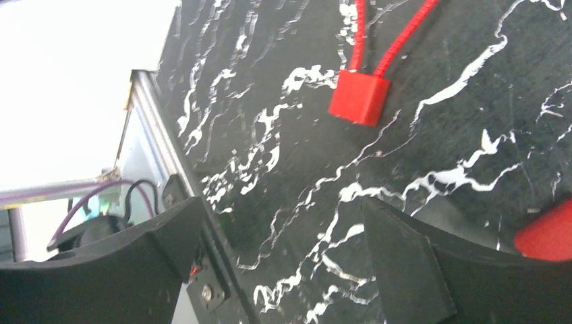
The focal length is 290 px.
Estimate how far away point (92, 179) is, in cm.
64.0
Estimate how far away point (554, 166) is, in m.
0.138
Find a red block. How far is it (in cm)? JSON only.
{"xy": [360, 92], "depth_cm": 18.7}
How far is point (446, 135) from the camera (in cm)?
17.0
